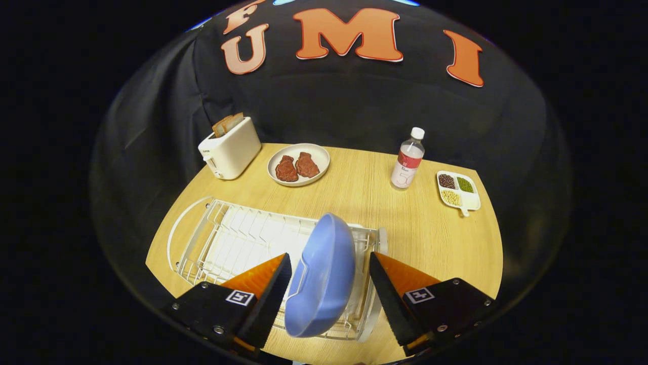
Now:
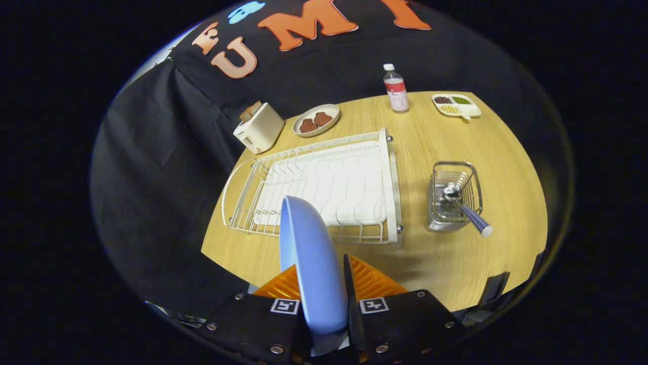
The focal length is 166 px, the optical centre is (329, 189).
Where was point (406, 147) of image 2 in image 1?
[393, 240]
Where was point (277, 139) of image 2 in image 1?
[246, 169]
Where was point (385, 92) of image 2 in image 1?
[386, 148]
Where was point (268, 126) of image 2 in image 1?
[239, 151]
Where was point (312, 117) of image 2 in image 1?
[294, 157]
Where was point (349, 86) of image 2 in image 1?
[350, 129]
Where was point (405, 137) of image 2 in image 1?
[395, 227]
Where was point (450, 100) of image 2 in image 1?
[454, 183]
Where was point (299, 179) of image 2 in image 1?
[259, 246]
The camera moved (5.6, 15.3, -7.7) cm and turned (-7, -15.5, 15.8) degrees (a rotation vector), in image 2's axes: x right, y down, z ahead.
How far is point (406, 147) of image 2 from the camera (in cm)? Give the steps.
Same point in image 1: (393, 240)
Lens distortion: too large to triangulate
Depth by eye ≈ 35.8 cm
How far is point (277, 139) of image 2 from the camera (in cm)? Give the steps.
Same point in image 1: (246, 169)
Lens distortion: too large to triangulate
Depth by eye ≈ 64.7 cm
